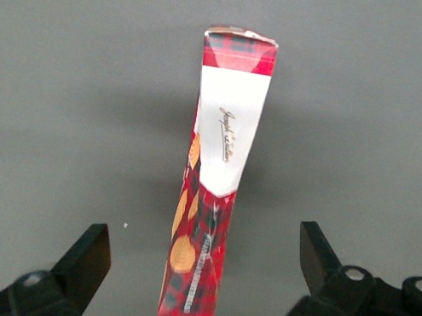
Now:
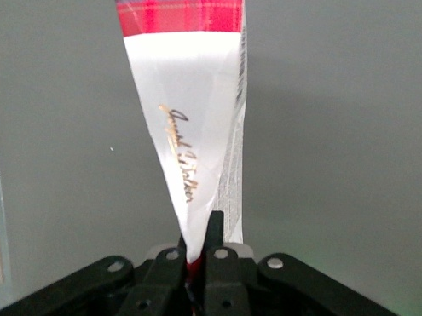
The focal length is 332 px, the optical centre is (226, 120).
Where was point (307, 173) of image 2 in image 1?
out of view
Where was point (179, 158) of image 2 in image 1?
moved
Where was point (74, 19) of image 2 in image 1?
[85, 16]
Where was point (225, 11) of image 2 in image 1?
moved
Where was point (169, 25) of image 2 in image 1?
moved
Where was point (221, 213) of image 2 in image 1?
on the gripper
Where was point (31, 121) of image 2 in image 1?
[0, 176]
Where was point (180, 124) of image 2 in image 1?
moved
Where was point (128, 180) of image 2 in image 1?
[147, 273]
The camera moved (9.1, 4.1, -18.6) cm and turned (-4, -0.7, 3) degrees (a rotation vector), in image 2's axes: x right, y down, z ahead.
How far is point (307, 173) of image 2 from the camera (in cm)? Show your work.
Match in image 1: out of view, so can't triangulate
Estimated depth ≈ 53.8 cm
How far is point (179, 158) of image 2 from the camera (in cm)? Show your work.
Match in image 1: it moved, so can't triangulate
Estimated depth ≈ 12.0 cm
